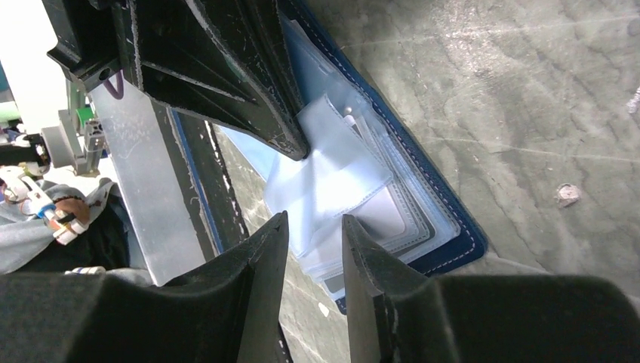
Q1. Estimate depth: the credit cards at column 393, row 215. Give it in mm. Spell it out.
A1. one hundred thirty-seven millimetres

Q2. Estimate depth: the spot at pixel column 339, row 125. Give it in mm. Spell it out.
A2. one hundred forty-five millimetres

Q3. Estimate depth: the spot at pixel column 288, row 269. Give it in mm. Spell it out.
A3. two hundred thirty-six millimetres

